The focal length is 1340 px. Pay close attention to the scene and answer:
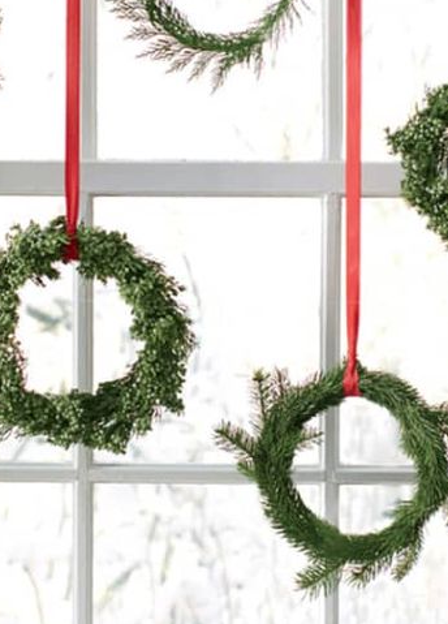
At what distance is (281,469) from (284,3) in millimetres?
627

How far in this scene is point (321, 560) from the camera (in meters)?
1.77

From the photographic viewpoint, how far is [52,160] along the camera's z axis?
1.94 m

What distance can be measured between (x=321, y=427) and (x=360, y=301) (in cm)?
19

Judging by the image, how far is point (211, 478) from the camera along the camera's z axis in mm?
1894

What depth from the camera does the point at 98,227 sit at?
6.24 ft

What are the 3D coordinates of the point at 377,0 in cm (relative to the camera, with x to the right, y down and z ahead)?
(22, -45, 192)

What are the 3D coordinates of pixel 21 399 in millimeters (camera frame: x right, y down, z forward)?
(-263, 114, 1768)

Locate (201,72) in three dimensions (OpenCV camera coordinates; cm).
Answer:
(-3, -32, 181)

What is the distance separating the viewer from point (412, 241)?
1905 millimetres

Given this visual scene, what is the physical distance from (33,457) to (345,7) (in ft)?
2.56

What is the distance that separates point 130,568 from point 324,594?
28 cm

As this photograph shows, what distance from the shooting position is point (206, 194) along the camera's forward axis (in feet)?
6.27

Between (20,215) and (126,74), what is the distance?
10.0 inches

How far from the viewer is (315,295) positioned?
1.91 metres

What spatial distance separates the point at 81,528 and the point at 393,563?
445mm

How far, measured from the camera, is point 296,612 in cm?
190

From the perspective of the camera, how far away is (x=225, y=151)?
193 cm
